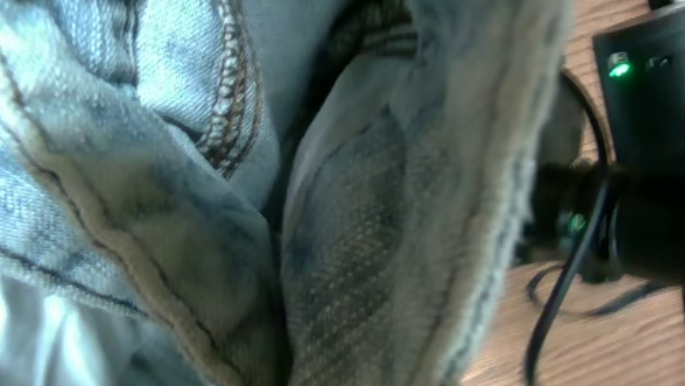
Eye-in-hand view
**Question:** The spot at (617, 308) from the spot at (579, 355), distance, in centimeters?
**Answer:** 5 centimeters

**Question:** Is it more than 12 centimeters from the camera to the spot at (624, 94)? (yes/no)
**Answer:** yes

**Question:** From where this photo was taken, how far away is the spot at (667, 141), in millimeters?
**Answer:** 194 millimeters

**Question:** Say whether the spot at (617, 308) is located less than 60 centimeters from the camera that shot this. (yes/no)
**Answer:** yes

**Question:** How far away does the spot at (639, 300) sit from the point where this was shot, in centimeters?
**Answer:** 41 centimeters

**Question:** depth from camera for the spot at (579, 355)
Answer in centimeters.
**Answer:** 40 centimeters

